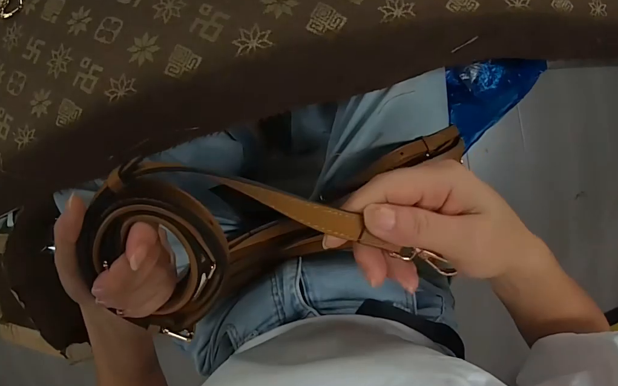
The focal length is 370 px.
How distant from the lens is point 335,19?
216mm

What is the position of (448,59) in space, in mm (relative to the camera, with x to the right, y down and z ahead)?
(109, -107, 264)

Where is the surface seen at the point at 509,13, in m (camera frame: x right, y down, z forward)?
(0.141, -0.131, 0.213)

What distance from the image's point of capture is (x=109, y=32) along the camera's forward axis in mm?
215

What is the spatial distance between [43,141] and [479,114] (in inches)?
34.35

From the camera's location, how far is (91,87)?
221mm

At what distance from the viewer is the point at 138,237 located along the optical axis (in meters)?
0.171

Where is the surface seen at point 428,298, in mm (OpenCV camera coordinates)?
(127, 109, 368)

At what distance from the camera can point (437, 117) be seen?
0.413m

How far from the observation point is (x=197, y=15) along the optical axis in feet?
0.708

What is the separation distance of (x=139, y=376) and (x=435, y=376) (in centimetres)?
22.5

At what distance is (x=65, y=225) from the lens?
16.7 centimetres

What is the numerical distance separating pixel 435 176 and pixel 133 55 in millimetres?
203

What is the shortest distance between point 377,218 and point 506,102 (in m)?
0.785

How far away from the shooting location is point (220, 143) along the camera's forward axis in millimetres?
670

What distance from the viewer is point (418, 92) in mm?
398
